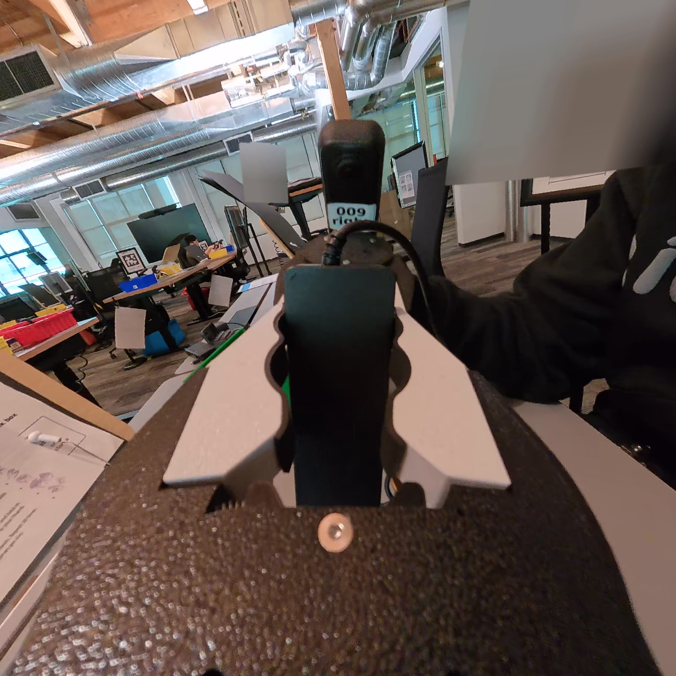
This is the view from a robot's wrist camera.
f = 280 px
**Question:** How much larger is the depth of the point at x=156, y=376 than that of the point at x=363, y=208?
**Answer:** about 253.6 cm

**Question:** How much larger is the depth of the point at x=330, y=219 than that of the point at x=255, y=358?
**Answer:** about 14.6 cm

**Question:** How much larger is the depth of the point at x=10, y=478 than that of the point at x=130, y=506?
**Answer:** about 20.0 cm

**Question:** How far apart are the point at x=330, y=219 and the point at x=661, y=212 in real space, point to point?
**Answer:** about 31.5 cm

